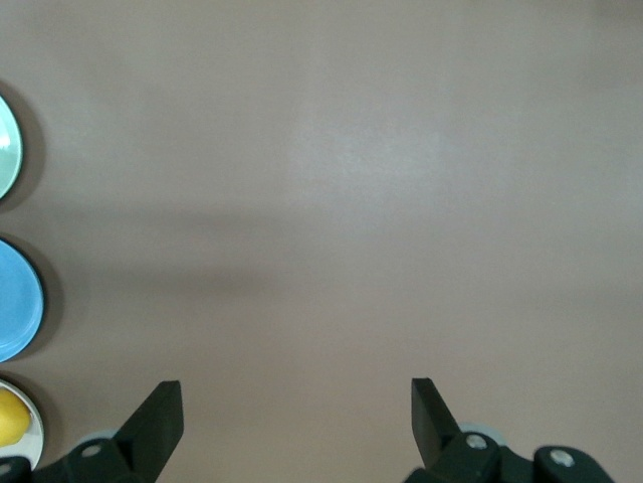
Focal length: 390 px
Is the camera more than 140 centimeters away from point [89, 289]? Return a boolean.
False
